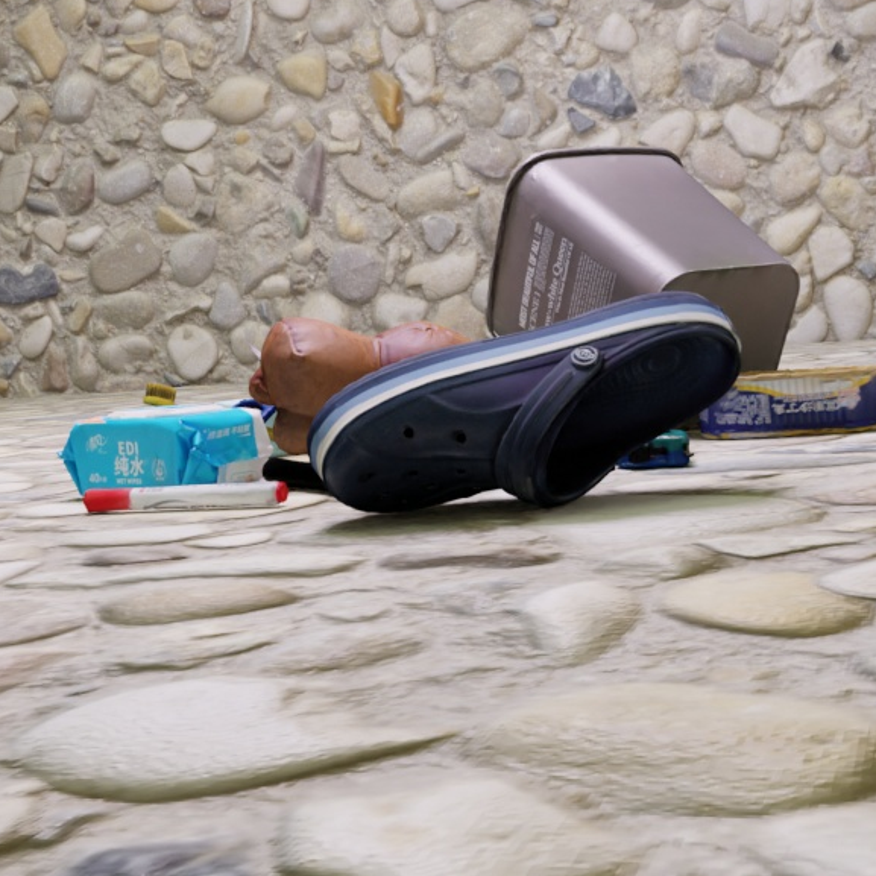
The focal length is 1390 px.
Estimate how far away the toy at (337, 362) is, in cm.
114.2
